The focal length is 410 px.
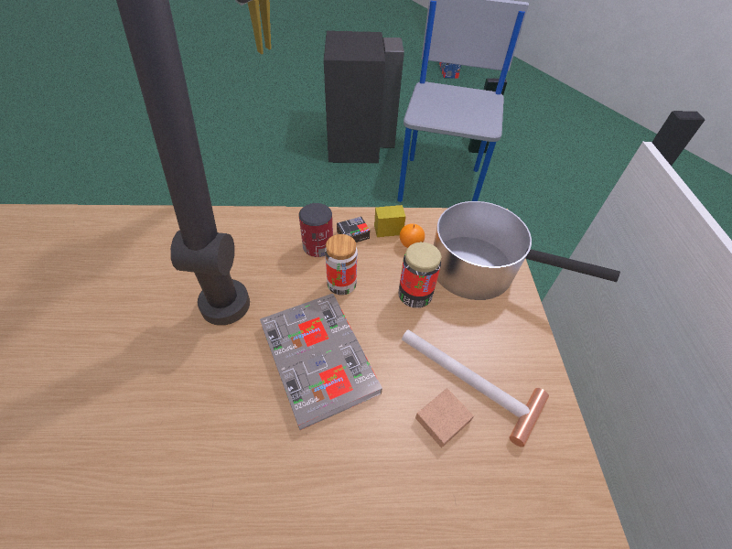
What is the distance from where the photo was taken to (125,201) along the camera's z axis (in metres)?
2.11

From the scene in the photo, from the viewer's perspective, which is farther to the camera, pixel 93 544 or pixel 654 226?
pixel 654 226

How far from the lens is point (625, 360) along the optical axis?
101.7 centimetres

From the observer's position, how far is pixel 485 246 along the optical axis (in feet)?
3.27

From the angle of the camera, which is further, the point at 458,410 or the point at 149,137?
the point at 149,137

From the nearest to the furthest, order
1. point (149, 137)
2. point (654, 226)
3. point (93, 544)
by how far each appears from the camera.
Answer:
point (93, 544) < point (654, 226) < point (149, 137)

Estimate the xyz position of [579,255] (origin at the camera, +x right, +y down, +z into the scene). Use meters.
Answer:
(0.641, -0.056, 1.221)

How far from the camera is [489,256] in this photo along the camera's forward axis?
3.206 feet

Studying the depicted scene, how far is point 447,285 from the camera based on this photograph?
0.90 metres

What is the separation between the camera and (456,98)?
1973 millimetres

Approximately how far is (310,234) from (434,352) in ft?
1.21

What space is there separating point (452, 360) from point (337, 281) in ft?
0.92

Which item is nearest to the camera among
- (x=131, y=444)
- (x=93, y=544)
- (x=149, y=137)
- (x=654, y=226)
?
(x=93, y=544)

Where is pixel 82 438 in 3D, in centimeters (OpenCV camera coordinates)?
(-48.0, 27.8, 68.9)

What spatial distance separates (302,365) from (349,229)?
0.37 m

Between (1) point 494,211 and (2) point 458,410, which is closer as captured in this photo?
(2) point 458,410

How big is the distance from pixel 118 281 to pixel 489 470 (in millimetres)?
845

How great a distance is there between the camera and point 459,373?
76.4 cm

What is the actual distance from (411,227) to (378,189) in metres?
1.33

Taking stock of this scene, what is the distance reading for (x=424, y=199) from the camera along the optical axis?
219.4 centimetres

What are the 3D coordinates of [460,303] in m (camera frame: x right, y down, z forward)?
(0.208, 0.063, 0.892)

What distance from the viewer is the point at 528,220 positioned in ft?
6.94

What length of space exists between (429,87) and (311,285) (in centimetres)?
154.4
